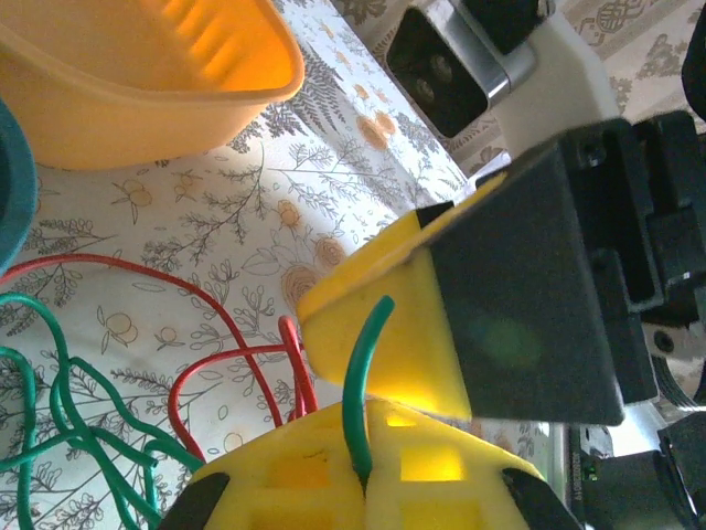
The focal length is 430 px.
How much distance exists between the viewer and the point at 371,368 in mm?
93

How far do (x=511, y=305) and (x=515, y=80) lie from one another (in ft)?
0.269

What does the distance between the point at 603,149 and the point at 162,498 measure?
0.180 m

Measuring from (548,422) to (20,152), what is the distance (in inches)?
5.62

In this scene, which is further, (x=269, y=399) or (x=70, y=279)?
(x=269, y=399)

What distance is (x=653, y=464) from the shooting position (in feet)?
1.112

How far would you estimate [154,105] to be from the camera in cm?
15.5

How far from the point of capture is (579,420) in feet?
0.278

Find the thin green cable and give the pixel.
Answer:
(354, 398)

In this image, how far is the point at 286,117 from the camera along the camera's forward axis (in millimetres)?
325

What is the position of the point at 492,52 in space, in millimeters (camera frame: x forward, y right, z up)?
(128, 41, 64)

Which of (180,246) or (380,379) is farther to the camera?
(180,246)

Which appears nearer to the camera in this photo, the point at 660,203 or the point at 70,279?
the point at 660,203

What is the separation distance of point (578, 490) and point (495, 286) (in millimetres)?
377

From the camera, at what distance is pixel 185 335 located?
0.192 meters

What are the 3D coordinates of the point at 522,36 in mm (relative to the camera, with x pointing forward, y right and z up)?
(123, 48, 66)

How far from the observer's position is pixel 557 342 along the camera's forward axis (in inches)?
3.31

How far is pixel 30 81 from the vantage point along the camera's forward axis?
0.134 meters
